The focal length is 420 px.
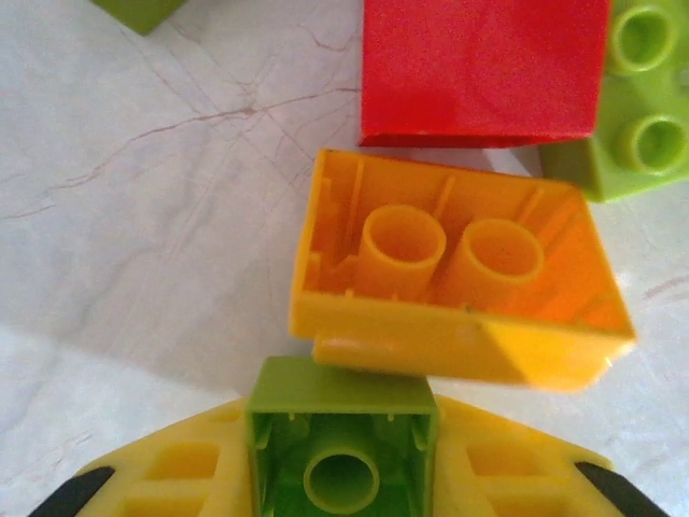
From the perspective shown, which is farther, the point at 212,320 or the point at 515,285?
the point at 212,320

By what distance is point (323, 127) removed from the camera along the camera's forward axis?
0.283ft

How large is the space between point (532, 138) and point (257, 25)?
5.7 cm

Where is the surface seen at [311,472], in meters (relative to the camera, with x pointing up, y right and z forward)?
(-0.036, -0.004, 0.070)

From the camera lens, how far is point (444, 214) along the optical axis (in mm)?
76

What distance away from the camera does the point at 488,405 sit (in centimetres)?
9.9

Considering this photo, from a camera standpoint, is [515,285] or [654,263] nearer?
[515,285]

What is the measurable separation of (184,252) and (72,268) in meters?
0.026

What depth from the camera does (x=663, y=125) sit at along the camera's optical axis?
0.066 metres

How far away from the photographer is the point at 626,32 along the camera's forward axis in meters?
0.064

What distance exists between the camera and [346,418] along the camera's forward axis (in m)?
0.074

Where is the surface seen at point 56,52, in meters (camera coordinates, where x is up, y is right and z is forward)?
(0.041, -0.056, 0.084)

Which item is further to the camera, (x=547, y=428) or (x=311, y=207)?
(x=547, y=428)

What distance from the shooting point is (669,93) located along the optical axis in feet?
0.213

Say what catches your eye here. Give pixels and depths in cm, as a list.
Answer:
- orange lego [452, 285]: 7.1 cm
- lime green lego [341, 415]: 7.5 cm

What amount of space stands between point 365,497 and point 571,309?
0.046m

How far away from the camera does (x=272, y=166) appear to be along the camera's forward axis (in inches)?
3.47

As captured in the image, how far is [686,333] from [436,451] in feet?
0.233
